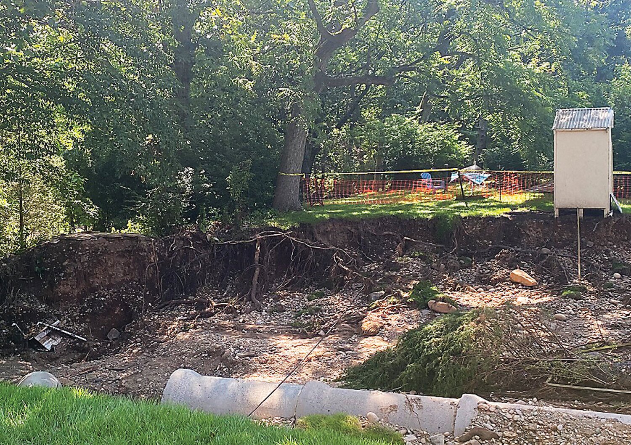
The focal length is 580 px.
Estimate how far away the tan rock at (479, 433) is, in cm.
455.5
